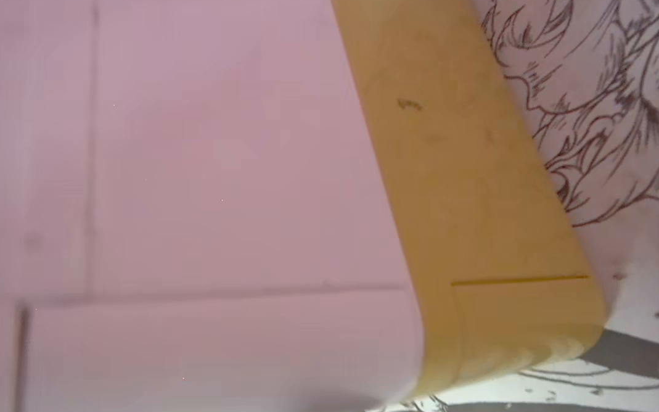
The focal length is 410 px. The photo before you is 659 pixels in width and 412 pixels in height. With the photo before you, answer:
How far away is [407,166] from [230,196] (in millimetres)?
44

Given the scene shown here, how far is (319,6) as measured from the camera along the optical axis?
105 mm

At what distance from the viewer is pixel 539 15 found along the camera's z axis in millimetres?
142

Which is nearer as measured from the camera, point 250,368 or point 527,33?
point 250,368

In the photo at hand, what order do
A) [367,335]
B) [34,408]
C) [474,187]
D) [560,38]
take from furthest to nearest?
[560,38] → [474,187] → [367,335] → [34,408]

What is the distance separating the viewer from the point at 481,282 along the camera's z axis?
9.0 cm

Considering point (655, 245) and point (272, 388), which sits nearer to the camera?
point (272, 388)

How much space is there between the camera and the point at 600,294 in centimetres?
11.6

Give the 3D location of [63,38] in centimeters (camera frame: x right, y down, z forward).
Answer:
(-4.1, -2.4, 6.5)

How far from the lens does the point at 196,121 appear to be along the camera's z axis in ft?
0.23

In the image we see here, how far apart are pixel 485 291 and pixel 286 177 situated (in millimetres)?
49

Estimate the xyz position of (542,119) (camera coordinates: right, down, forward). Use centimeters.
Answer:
(7.1, -2.6, 13.9)

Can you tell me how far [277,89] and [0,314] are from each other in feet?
0.19

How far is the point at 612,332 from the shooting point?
117mm

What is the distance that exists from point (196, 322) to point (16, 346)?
20mm

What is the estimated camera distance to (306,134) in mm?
83

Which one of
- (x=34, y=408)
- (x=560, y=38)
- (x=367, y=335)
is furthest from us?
(x=560, y=38)

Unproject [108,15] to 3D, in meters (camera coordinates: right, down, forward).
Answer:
(-0.037, -0.030, 0.072)

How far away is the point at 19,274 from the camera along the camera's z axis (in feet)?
0.16

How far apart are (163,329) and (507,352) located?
0.07m

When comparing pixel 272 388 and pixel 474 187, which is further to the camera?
pixel 474 187

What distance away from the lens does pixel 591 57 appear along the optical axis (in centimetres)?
12.7

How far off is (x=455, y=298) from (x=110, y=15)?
0.260 feet
